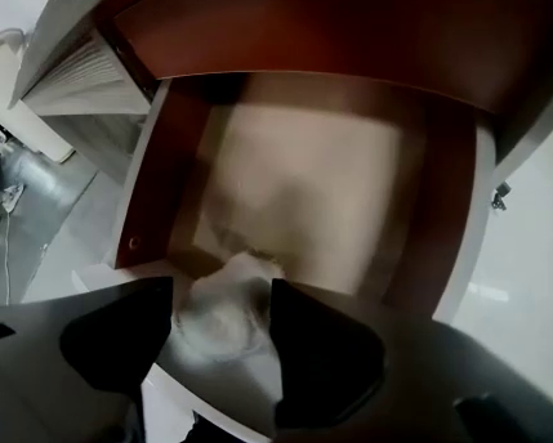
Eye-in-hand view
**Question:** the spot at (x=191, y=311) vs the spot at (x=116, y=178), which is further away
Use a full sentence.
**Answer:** In this photo, of the spot at (x=191, y=311) and the spot at (x=116, y=178), the more distant one is the spot at (x=116, y=178).

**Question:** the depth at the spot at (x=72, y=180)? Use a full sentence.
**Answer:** The camera sees the spot at (x=72, y=180) at a depth of 59.9 centimeters.

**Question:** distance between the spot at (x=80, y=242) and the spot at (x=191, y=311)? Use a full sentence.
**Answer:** The spot at (x=191, y=311) lies at a distance from the spot at (x=80, y=242) of about 91.4 centimeters.

